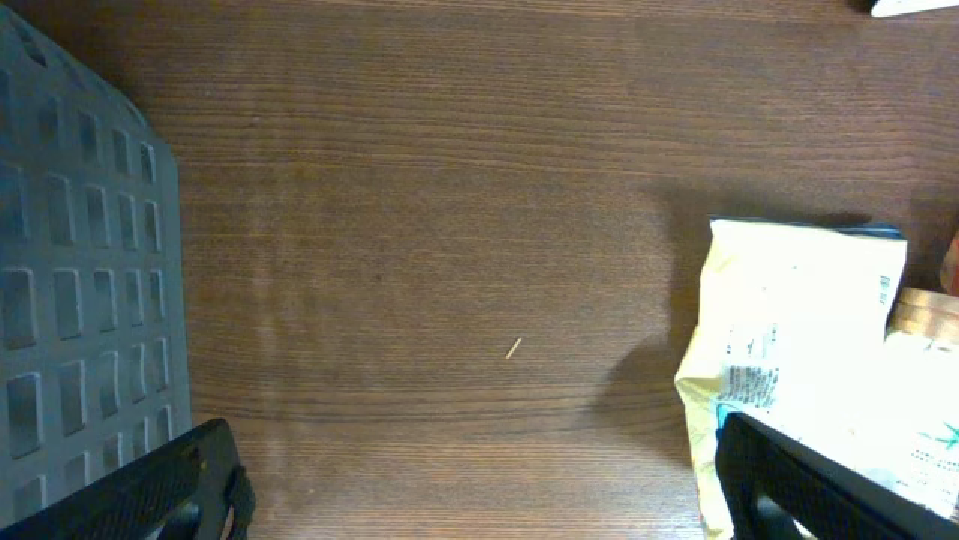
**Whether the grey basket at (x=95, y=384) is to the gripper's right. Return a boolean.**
false

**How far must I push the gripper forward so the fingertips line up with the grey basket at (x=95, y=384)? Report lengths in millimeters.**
89 millimeters

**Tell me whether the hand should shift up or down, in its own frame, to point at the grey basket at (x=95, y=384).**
down

